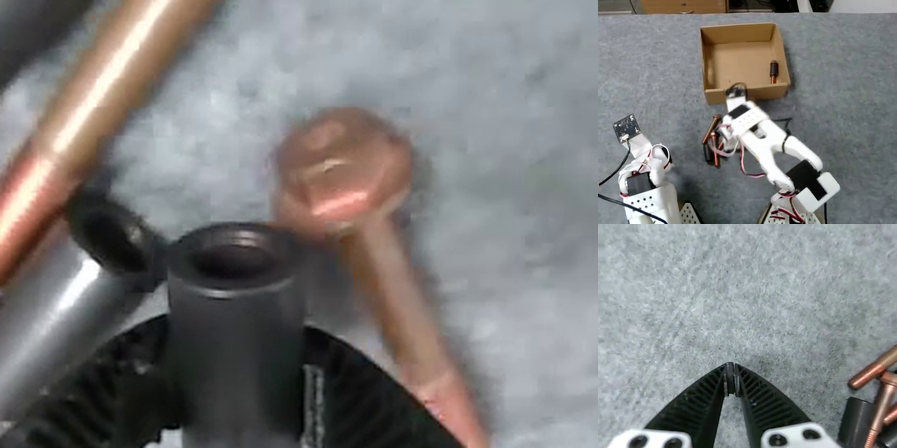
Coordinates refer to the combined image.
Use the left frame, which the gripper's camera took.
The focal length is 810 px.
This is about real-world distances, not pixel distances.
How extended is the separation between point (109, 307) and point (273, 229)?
0.090 feet

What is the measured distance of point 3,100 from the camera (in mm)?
116

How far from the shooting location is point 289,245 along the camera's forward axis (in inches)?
4.62

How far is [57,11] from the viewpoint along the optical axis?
0.337 feet

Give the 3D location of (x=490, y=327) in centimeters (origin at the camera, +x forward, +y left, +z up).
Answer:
(13.1, -3.1, -1.7)

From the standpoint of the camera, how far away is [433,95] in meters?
0.110

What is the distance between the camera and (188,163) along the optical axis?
11.4cm

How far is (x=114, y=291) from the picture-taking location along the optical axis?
0.118 metres

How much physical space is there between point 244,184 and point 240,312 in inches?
0.85

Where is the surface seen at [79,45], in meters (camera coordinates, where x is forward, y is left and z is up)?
(0.112, 0.030, 0.025)

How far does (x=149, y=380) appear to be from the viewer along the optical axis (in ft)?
0.370

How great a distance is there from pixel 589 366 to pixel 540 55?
0.185 ft

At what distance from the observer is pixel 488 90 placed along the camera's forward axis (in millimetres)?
110

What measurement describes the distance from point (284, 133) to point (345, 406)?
1.53 inches

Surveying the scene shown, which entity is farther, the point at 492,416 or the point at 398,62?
the point at 492,416

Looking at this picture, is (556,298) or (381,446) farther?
(556,298)

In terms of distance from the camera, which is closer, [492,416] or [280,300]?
[280,300]
